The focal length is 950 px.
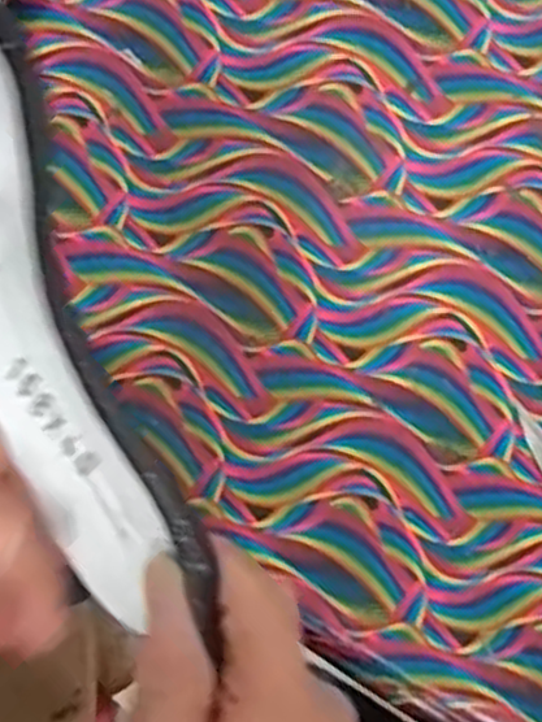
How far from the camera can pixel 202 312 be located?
42.7 centimetres

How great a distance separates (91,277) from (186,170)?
0.219 ft

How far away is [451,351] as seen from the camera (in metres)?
0.43

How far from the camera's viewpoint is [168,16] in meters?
0.45

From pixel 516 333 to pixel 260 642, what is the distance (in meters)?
0.23

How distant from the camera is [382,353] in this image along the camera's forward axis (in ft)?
1.41

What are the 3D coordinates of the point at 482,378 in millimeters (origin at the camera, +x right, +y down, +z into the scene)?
(94, 8, 432)

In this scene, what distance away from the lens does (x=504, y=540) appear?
418mm

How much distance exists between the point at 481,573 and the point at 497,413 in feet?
0.23

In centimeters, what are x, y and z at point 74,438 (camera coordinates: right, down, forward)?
(-5.9, 2.3, 28.0)

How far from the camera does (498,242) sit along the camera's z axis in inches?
17.41

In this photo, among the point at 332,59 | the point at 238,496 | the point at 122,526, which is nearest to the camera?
the point at 122,526

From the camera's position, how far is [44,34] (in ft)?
1.45

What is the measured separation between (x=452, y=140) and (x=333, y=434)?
0.489 feet

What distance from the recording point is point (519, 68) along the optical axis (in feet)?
1.50

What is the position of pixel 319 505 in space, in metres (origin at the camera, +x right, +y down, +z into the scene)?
(0.020, 0.063, 0.413)

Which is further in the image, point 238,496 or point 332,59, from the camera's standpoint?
point 332,59

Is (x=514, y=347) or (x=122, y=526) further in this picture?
(x=514, y=347)

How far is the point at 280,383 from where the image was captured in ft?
1.39

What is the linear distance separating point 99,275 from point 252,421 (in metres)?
0.10

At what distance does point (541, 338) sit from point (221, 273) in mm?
147

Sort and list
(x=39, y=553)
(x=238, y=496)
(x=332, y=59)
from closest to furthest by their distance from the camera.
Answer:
(x=39, y=553) → (x=238, y=496) → (x=332, y=59)

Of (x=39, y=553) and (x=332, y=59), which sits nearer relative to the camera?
(x=39, y=553)
